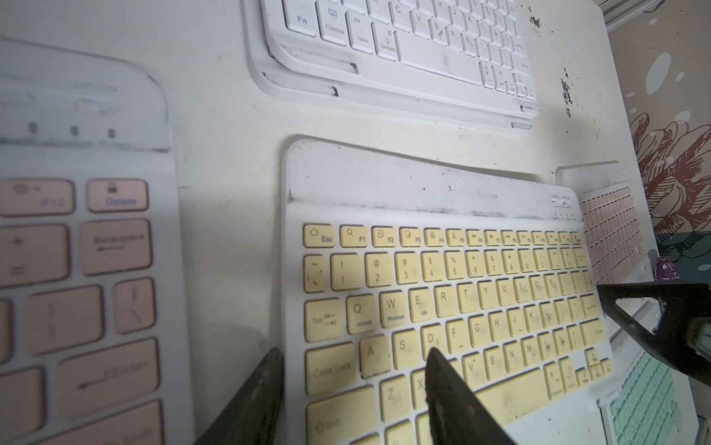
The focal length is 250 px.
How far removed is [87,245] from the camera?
2.69 inches

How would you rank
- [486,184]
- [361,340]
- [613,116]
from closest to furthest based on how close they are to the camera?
[361,340], [486,184], [613,116]

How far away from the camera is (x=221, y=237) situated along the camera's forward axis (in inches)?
3.61

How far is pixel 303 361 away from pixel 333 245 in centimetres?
4.0

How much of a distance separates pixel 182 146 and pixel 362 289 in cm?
8.3

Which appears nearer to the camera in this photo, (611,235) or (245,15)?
(245,15)

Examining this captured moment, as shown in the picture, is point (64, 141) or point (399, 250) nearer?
point (64, 141)

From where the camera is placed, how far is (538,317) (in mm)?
148

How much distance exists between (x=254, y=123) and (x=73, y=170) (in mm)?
56

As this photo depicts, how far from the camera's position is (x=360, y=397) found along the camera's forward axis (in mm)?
94

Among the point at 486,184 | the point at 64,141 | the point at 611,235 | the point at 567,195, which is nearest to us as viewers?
the point at 64,141

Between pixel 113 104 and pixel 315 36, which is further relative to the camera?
pixel 315 36

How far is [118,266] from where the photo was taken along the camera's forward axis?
0.072 m

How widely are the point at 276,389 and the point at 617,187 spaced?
0.488 metres

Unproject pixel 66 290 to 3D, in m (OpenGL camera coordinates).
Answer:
(-0.077, -0.017, -0.066)

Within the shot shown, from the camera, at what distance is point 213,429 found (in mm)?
60

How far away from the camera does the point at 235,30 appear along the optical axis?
10.5 centimetres

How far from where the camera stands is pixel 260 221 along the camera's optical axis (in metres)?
0.100

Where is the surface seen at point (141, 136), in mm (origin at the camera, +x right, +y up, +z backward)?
(-67, 25, -77)

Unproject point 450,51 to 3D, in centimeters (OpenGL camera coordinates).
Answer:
(6.1, 10.4, -16.1)

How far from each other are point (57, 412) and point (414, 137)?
0.171 metres

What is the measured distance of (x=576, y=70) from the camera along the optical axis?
34.8cm

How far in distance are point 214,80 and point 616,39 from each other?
2.557ft
